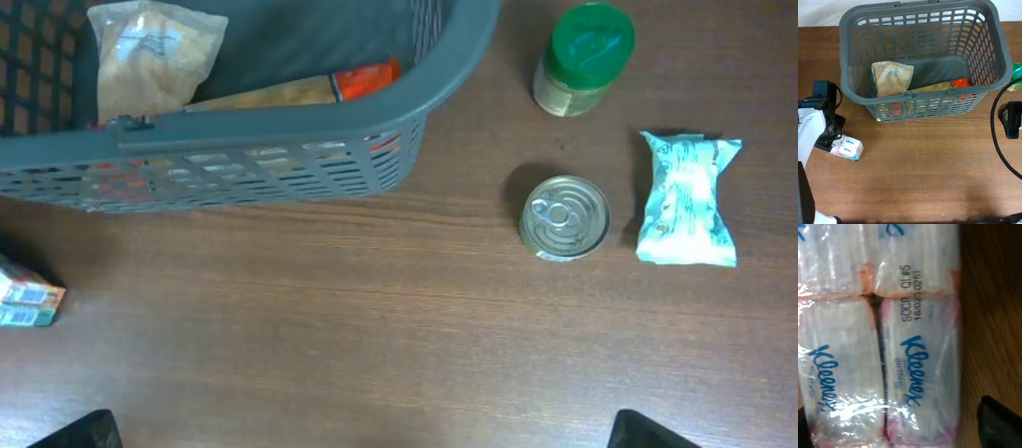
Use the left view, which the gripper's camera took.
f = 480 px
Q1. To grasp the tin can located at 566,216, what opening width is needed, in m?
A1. around 0.078 meters

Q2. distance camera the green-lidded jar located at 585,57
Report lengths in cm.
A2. around 39.0 centimeters

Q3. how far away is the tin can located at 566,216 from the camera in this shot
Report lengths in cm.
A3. around 42.9 centimeters

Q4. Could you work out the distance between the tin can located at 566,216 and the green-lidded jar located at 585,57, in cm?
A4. around 13.4 centimeters

